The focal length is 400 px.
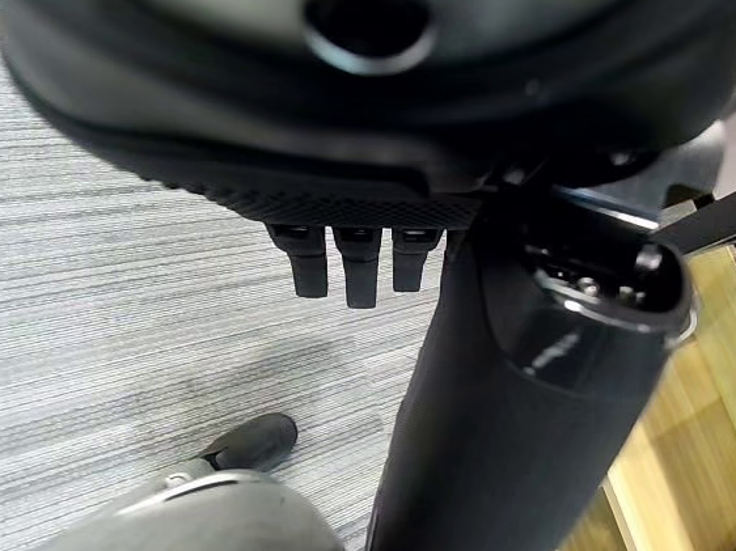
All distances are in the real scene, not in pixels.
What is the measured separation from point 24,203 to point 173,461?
359mm

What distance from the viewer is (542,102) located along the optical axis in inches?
1.74

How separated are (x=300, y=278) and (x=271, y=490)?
7.4cm

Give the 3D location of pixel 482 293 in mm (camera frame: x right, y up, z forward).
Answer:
(15, -2, 49)

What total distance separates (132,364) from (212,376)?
0.298ft

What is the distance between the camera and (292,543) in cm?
8.4

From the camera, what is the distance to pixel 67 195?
534 mm

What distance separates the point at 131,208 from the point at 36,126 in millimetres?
150

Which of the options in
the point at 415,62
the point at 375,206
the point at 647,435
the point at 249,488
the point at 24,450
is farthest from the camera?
the point at 24,450

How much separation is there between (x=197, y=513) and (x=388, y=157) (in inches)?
3.49

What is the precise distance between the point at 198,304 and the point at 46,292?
16.4 cm

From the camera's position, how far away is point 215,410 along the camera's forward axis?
1.679 feet

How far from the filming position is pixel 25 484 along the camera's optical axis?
0.458m

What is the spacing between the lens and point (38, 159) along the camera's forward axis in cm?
53.5

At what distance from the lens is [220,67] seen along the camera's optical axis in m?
0.046

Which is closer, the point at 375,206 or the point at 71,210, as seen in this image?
the point at 375,206

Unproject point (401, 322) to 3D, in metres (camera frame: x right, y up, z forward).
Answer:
(0.052, -0.072, 0.600)

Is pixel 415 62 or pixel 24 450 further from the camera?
pixel 24 450

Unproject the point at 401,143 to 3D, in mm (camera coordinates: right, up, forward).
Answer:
(4, 16, 50)

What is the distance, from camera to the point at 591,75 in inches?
1.61

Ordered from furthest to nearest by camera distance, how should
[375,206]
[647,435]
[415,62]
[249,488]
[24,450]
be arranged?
[24,450] → [647,435] → [249,488] → [375,206] → [415,62]

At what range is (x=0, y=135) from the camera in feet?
1.742

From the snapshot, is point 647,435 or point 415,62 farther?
point 647,435
